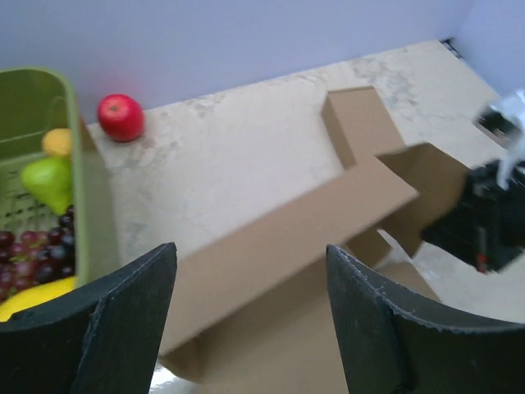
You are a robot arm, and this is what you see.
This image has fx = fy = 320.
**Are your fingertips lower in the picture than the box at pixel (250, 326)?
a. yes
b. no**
b

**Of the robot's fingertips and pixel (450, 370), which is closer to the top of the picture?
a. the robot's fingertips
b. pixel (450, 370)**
a

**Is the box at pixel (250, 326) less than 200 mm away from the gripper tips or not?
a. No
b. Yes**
a

